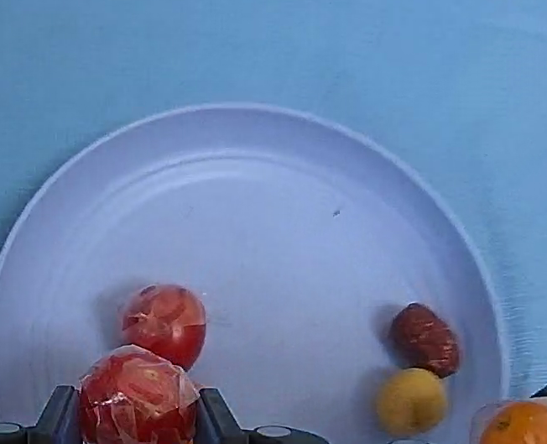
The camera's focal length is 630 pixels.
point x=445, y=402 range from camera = 23.1 cm
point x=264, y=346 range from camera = 24.1 cm
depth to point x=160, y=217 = 25.1 cm
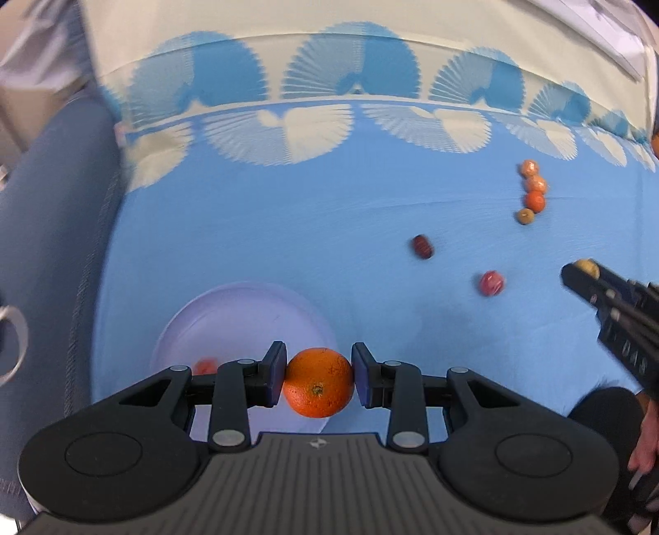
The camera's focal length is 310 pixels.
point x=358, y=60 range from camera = 47.2 cm
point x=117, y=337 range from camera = 31.8 cm
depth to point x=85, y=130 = 35.9 cm
